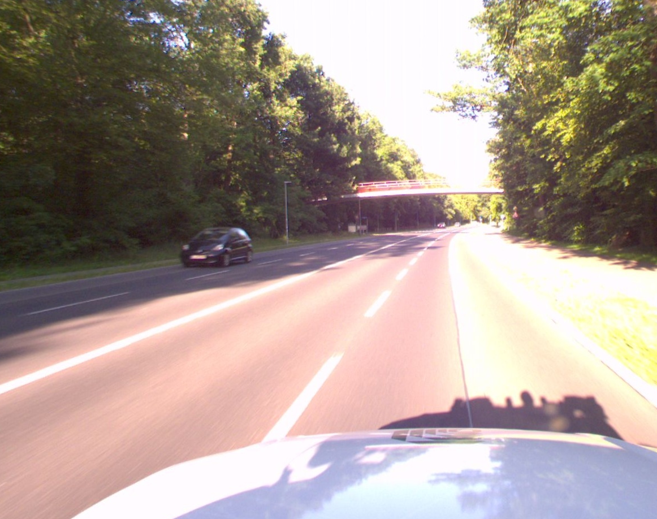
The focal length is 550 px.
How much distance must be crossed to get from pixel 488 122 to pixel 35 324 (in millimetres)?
39968

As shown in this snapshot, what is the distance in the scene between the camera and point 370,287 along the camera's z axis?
516 inches

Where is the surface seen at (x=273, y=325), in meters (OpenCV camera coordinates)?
(-0.74, 0.96, 8.61)

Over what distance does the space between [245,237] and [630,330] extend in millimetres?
17510

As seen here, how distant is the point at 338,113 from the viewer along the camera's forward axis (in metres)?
62.7

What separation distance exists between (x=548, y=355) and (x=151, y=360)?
175 inches

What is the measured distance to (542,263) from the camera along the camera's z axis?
16409 mm

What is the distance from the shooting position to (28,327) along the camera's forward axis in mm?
9118

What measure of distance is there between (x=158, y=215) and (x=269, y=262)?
57.8 feet

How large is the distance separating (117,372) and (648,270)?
13.6 m

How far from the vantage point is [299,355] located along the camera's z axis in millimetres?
6597

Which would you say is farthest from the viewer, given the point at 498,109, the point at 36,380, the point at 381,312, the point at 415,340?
the point at 498,109

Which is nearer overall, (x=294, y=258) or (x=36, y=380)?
(x=36, y=380)

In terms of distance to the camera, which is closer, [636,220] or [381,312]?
[381,312]

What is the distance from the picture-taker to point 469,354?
612 cm

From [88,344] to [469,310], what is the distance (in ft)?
18.1

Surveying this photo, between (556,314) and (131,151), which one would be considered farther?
(131,151)

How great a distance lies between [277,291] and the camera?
1280 centimetres

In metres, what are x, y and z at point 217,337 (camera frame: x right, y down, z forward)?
(-1.38, 1.00, 7.80)

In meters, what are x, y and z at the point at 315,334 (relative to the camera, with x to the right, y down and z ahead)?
(-0.10, 1.00, 7.69)

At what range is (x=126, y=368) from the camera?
252 inches

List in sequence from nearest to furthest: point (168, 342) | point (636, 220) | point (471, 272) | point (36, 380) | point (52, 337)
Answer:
1. point (36, 380)
2. point (168, 342)
3. point (52, 337)
4. point (471, 272)
5. point (636, 220)

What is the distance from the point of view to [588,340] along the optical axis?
260 inches
